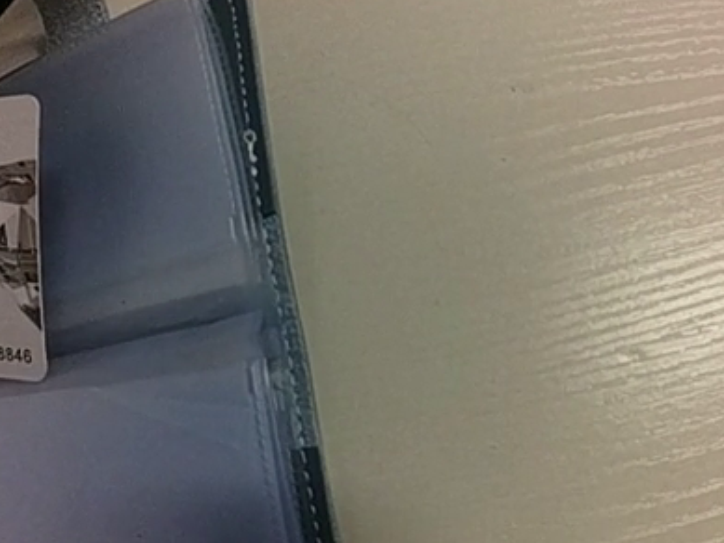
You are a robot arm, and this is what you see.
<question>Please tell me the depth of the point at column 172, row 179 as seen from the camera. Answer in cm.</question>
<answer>I'd say 11.2 centimeters.</answer>
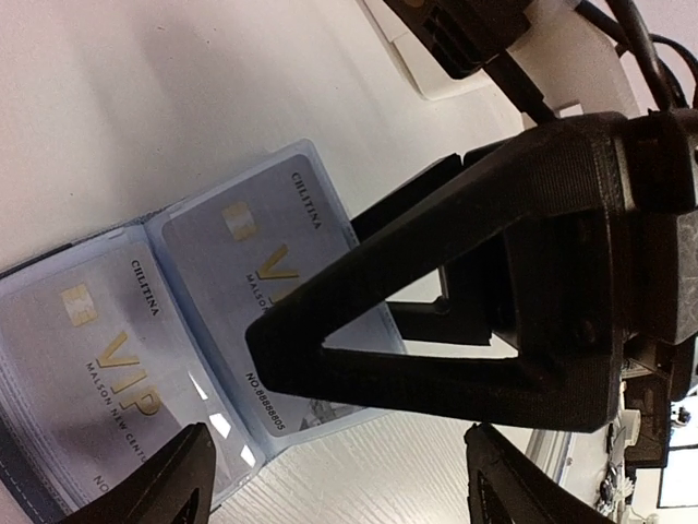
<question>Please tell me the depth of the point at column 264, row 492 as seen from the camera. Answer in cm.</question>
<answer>I'd say 12.7 centimeters.</answer>
